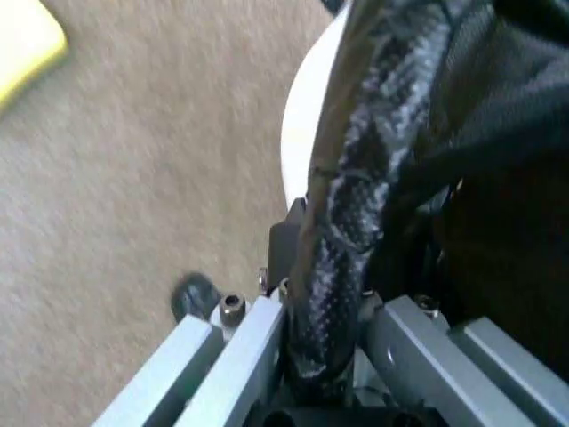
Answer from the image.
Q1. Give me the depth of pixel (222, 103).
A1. Close to 42.2 centimeters.

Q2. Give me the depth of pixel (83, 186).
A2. Close to 34.9 centimeters.

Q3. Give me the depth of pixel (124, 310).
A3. Close to 36.7 centimeters.

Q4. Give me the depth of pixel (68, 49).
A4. Close to 34.4 centimeters.

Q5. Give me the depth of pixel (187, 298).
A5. Close to 39.2 centimeters.

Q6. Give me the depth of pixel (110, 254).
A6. Close to 36.1 centimeters.

